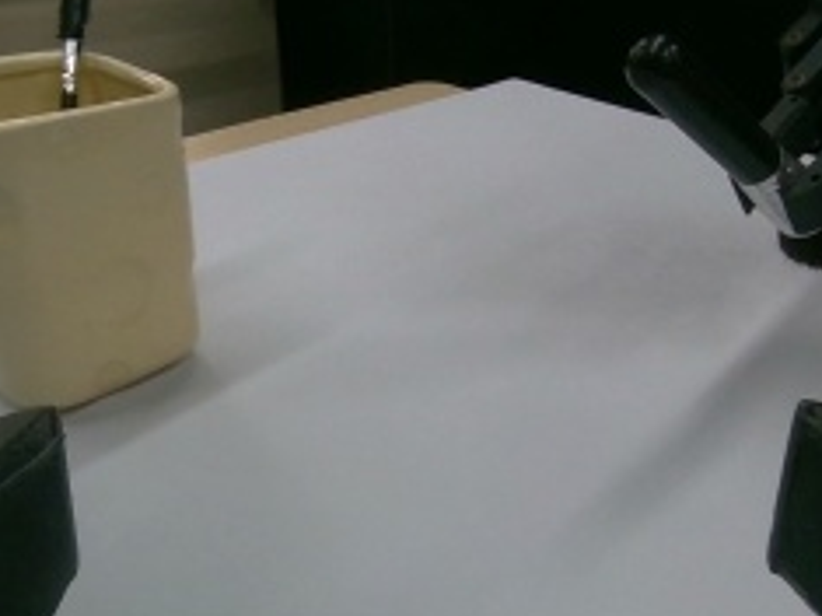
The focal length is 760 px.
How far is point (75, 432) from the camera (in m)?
0.277
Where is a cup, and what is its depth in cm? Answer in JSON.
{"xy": [43, 183], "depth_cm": 23.2}
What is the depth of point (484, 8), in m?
1.299
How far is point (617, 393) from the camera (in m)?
0.309
